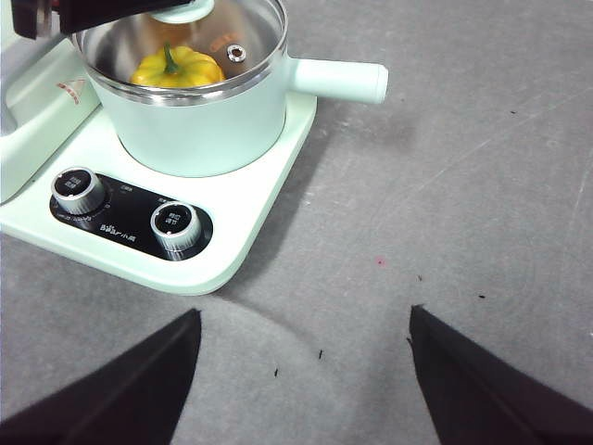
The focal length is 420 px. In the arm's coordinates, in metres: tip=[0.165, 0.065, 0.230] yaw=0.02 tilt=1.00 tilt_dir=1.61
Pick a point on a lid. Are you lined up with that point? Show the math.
Lid: at (242, 32)
Spot straight below the gripper: (311, 443)
Error right in the image ≈ -0.054 m
Error up in the image ≈ 0.284 m
Image right, in the arm's axes = (cos(yaw), sin(yaw)) = (cos(0.02), sin(0.02)) = (1.000, 0.020)
Image up, in the arm's axes = (-sin(yaw), cos(yaw)) = (-0.020, 1.000)
Move = error right × image right + error up × image up = -0.054 × (1.000, 0.020) + 0.284 × (-0.020, 1.000) = (-0.060, 0.283) m
Target = tip + move = (0.165, 0.065) + (-0.060, 0.283) = (0.105, 0.348) m
Length of the move = √((-0.060)² + 0.283²) = 0.289 m
Lined up (within 0.02 m)? 0.289 ≥ 0.02, so no
